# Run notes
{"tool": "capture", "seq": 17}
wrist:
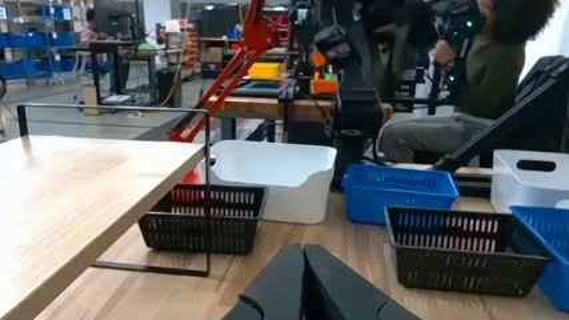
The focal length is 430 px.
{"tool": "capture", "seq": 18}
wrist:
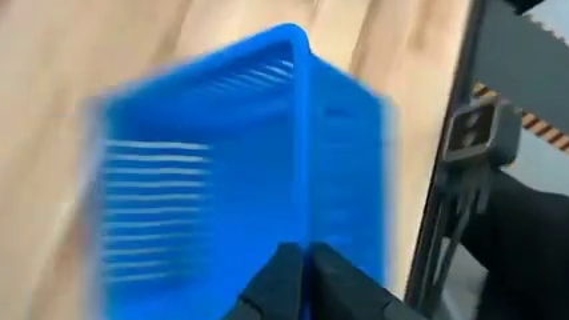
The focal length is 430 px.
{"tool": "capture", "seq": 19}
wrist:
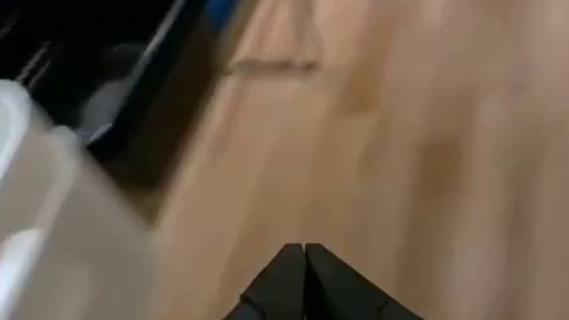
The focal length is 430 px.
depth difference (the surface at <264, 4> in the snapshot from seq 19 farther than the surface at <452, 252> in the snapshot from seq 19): 21cm
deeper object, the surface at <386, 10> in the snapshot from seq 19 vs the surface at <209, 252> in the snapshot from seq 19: the surface at <386, 10> in the snapshot from seq 19
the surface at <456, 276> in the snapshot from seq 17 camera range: 44cm
